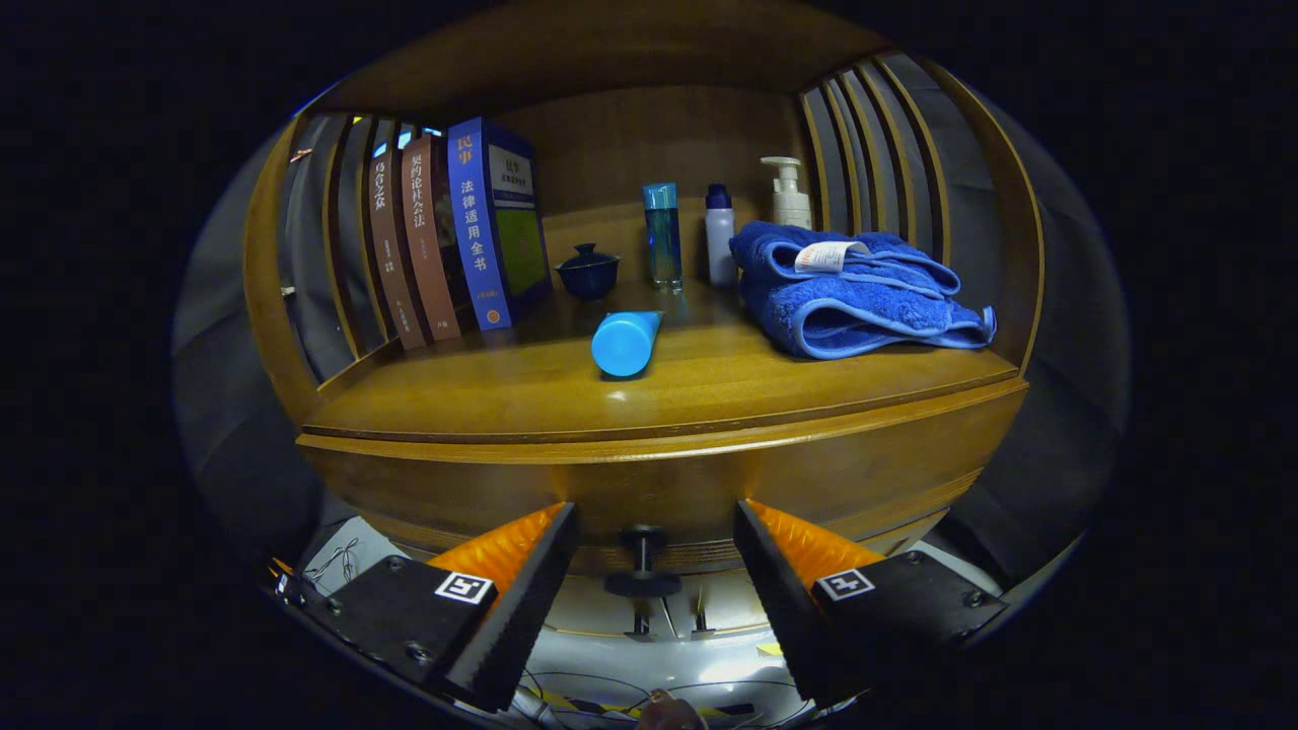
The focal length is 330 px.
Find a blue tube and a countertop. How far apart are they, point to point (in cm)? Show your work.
Blue tube: pixel (624, 343), depth ≈ 17.6 cm
Countertop: pixel (710, 390), depth ≈ 16.2 cm
Gap in the image plane ≈ 5.2 cm
Depth gap = 17.6 − 16.2 = 1.4 cm
Distance = √(gap in the image plane² + depth gap²) = √(5.2² + 1.4²) = 5.4 cm
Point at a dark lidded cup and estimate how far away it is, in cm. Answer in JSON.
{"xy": [587, 270], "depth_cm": 37.1}
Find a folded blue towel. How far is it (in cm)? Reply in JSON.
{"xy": [857, 294], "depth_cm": 17.5}
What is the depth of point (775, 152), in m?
0.350
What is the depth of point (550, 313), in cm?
35.2
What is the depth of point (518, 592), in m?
0.070
